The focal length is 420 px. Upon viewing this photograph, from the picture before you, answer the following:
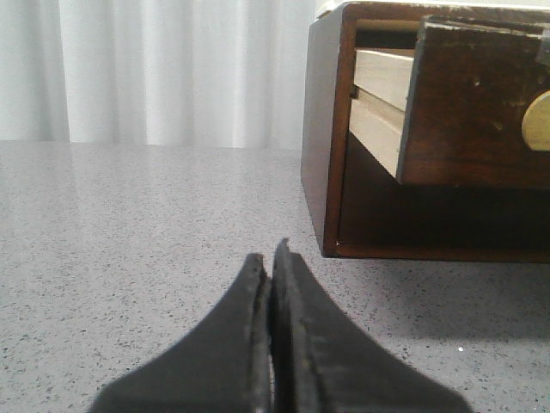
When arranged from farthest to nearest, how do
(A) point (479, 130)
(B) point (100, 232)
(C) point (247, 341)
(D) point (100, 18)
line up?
(D) point (100, 18)
(B) point (100, 232)
(A) point (479, 130)
(C) point (247, 341)

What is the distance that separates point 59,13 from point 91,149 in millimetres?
230

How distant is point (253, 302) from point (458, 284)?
0.970 ft

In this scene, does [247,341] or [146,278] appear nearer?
[247,341]

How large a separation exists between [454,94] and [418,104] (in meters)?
0.02

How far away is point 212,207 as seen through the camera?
0.49 metres

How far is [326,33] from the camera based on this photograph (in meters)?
0.39

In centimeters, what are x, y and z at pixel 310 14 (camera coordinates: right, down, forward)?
(6.0, -29.6, 72.4)

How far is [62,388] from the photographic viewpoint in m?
0.22

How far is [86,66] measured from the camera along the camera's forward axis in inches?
29.11

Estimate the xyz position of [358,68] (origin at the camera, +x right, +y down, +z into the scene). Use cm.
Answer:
(6.2, -8.9, 31.7)

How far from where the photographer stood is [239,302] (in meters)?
0.09

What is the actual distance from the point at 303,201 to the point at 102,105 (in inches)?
17.87

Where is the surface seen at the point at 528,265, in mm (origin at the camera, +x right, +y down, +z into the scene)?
(223, 69, 376)

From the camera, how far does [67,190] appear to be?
530 millimetres

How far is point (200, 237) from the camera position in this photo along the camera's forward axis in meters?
0.41

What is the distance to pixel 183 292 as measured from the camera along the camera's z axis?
1.036ft

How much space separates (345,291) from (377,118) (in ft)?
0.45

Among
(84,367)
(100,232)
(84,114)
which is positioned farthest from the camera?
(84,114)

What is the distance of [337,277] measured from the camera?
1.127 ft

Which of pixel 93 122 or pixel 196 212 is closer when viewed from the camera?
pixel 196 212

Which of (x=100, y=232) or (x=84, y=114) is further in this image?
(x=84, y=114)

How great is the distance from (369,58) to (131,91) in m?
0.57
